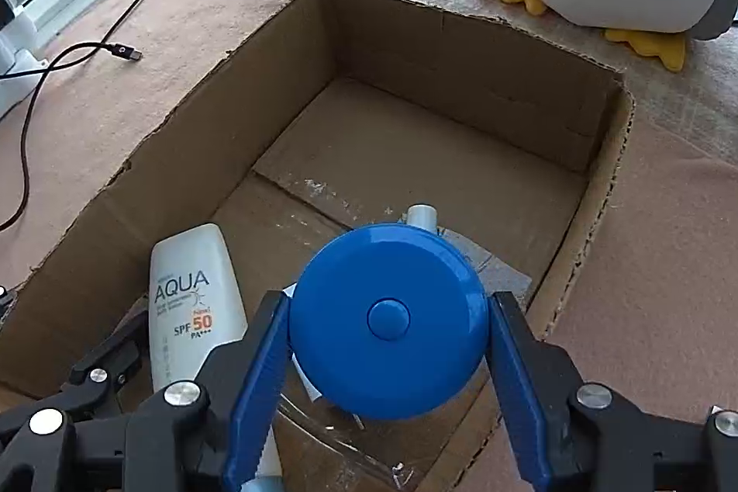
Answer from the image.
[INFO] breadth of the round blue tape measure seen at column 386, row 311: 4.7 cm.
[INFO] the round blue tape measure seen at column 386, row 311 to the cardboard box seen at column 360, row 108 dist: 16.5 cm.
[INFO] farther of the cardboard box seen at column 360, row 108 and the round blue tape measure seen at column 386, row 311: The cardboard box.
